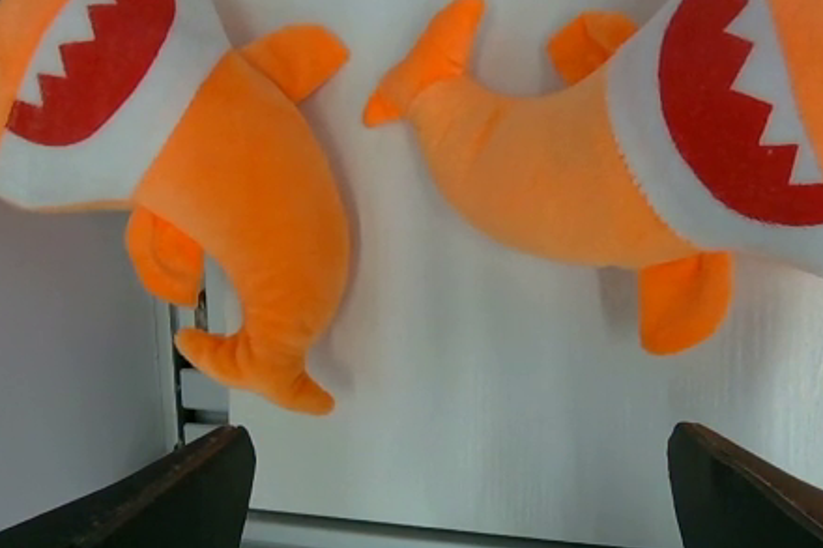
Could you work out how far sideways the hand must move to line up with the toy at pixel [88, 85]? Round it. Don't use digits.
Left: thirteen centimetres
What's the forward offset of the toy at pixel [88, 85] from the fingertips along the tool axis? Round it. Don't use digits.
Sixteen centimetres
